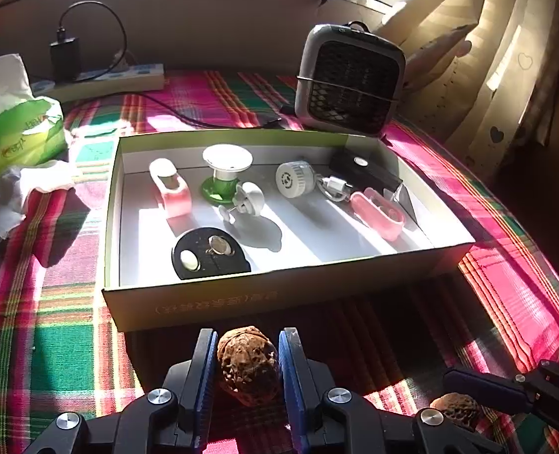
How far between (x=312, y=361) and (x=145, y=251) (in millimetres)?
124

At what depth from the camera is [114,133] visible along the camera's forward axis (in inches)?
10.81

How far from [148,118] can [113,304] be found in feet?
0.86

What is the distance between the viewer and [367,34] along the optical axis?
28.8cm

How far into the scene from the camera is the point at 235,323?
15.1 cm

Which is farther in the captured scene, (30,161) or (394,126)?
(394,126)

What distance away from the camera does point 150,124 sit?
298 millimetres

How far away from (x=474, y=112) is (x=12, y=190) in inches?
38.73

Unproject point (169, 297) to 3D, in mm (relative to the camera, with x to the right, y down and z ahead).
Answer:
(-47, 30, 123)

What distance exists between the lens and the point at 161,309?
0.13 m

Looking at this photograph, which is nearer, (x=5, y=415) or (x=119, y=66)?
(x=5, y=415)

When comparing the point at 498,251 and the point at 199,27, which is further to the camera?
the point at 199,27

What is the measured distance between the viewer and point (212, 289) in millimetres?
128

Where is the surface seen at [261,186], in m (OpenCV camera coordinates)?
(-0.014, -0.033, 0.245)

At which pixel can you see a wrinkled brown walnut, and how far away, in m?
[247,364], 0.096 m

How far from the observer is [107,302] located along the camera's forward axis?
112mm

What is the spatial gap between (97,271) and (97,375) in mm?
65

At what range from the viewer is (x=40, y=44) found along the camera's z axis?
14.71 inches
